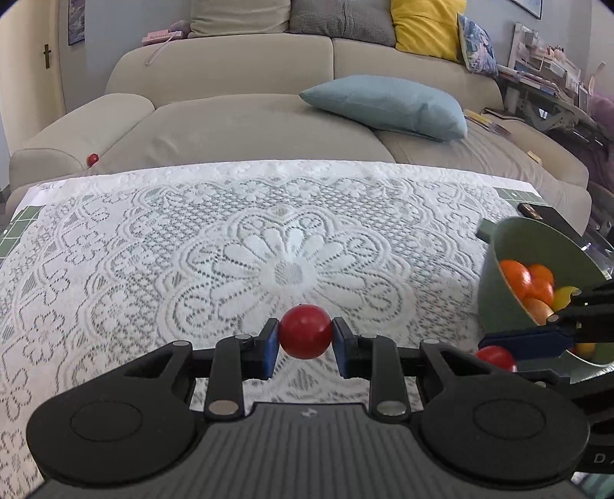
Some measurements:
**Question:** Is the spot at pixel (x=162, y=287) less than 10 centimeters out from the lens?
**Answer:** No.

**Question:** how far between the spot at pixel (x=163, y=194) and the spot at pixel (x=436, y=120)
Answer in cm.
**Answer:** 63 centimeters.

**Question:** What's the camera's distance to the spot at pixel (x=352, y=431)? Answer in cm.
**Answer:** 5 centimeters.

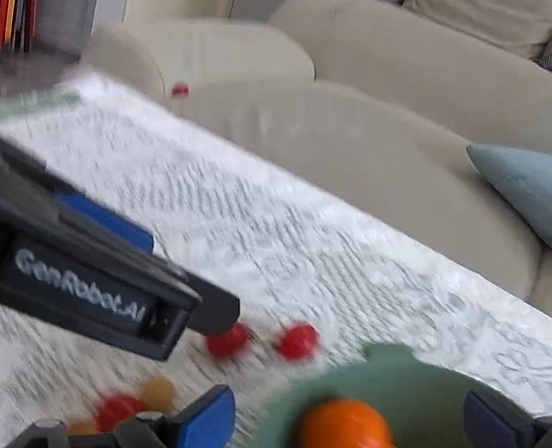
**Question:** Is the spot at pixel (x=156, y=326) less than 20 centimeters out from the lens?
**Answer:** Yes.

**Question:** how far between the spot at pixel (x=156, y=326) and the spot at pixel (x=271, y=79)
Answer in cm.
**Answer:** 107 centimeters.

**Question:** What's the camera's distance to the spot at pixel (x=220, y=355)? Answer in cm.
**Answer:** 33 centimeters.

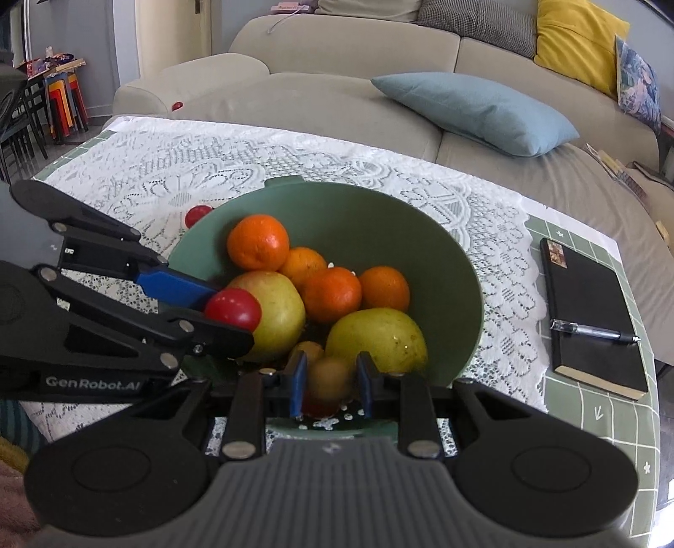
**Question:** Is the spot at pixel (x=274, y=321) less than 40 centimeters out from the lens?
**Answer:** Yes.

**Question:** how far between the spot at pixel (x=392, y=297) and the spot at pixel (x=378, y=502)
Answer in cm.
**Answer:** 19 centimeters.

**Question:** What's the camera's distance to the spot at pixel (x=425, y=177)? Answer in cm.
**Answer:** 45 centimeters.

